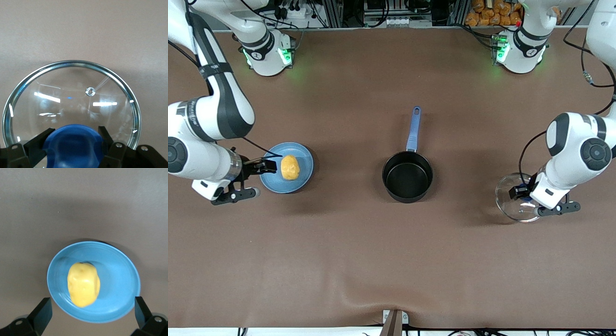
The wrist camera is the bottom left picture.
1. What distance lies between the plate at 120,281 and the tips of the gripper? Answer in centimetres. Answer in a sentence.
Distance is 15.4 cm.
2. left or right of the jaws: the potato at 83,284
Tell me briefly.
My answer: left.
3. Going 21 cm along the direction the fingers point: short of the potato at 83,284 still? Return a boolean.
false
